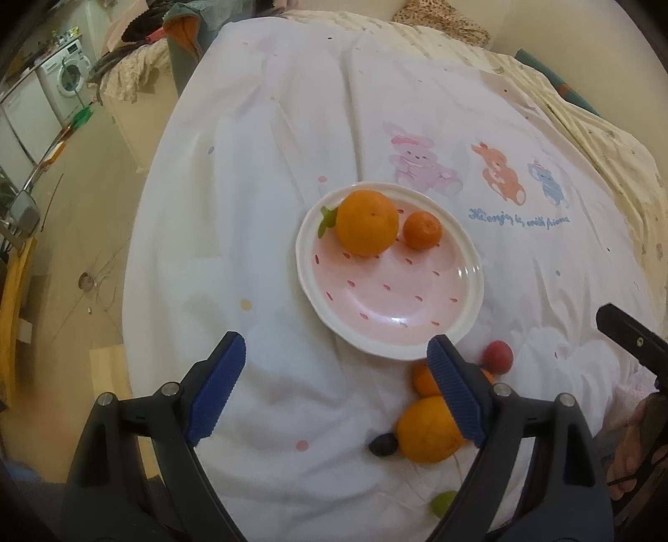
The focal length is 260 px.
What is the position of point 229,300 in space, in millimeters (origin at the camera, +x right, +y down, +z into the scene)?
(-85, 27, 193)

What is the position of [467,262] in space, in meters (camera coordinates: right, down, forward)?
(0.147, -0.006, 0.261)

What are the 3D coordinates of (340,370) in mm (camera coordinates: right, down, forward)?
(4, 87, 204)

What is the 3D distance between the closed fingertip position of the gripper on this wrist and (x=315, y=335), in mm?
84

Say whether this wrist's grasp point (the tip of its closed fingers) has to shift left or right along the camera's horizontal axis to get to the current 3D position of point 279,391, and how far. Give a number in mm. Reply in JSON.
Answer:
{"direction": "left", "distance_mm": 44}

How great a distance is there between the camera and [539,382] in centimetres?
20.9

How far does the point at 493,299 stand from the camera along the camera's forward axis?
26.0cm

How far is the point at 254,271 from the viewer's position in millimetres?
215

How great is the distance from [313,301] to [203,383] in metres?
0.138

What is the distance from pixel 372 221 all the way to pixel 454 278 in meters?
0.118

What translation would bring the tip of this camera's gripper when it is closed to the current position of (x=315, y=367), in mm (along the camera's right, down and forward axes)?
(-16, 47, 68)

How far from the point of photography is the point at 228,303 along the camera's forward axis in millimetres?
192

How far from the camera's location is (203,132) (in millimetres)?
258

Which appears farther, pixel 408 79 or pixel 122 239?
pixel 122 239

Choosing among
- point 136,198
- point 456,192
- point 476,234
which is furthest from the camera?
point 136,198

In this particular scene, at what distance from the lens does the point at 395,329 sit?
231mm

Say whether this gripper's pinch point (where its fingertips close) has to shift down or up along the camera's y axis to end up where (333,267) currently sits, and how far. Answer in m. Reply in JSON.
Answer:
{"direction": "up", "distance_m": 0.035}

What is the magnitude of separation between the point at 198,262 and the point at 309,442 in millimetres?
177

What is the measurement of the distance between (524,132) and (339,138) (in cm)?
53.9

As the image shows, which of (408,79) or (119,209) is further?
(119,209)

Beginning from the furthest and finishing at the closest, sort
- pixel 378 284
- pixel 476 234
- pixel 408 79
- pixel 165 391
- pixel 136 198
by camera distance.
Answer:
pixel 136 198 > pixel 408 79 > pixel 476 234 > pixel 378 284 > pixel 165 391

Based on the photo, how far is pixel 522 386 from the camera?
0.209 metres

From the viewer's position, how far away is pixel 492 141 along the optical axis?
1.321 ft

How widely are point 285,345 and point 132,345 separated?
0.164 metres

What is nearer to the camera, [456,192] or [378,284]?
[378,284]

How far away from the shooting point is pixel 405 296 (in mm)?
253

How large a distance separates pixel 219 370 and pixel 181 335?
12.1cm
